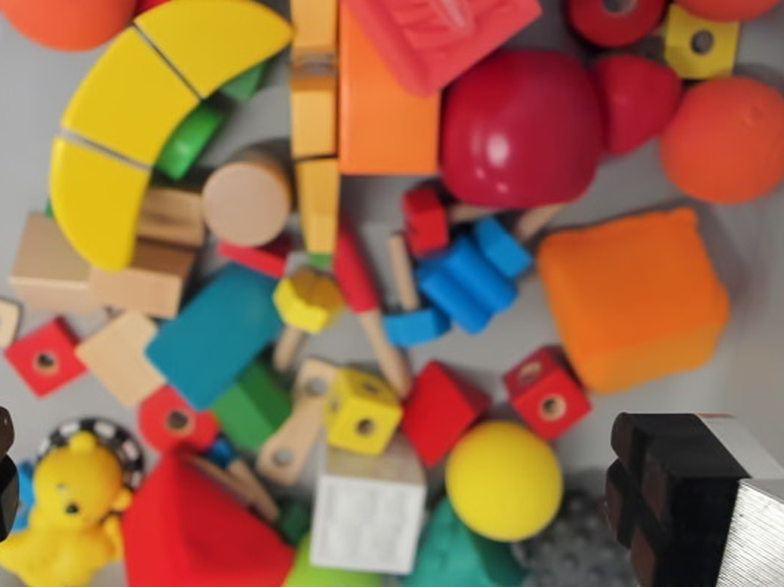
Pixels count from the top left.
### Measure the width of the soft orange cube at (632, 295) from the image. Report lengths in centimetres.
8.1 cm.

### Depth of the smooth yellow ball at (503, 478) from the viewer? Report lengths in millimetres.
397 mm.

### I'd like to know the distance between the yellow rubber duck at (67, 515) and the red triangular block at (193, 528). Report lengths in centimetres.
8.3 cm.

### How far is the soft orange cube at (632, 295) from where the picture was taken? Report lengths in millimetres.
379 mm.

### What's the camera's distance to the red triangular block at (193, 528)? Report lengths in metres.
0.398 m.

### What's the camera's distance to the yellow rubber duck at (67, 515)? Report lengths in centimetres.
42.8 cm.

